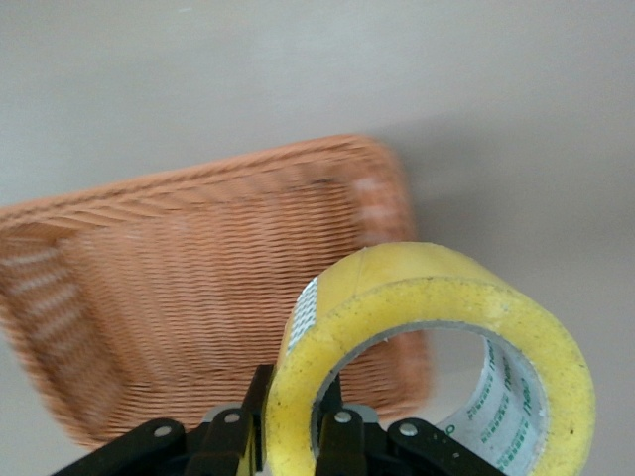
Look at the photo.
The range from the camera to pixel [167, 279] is 362 millimetres.
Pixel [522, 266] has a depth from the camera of 341 millimetres.
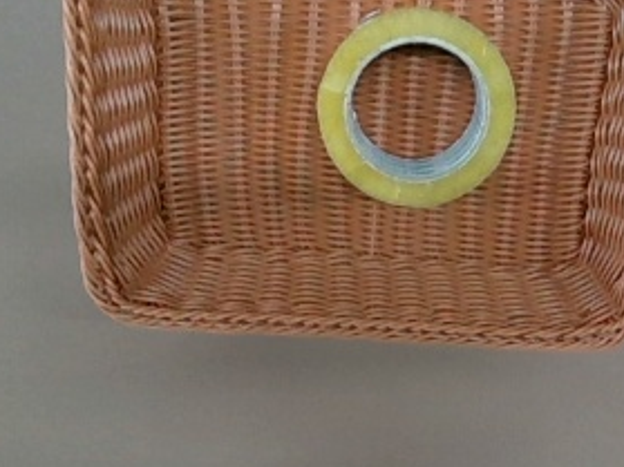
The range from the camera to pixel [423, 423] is 604 millimetres.
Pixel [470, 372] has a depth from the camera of 593 millimetres.
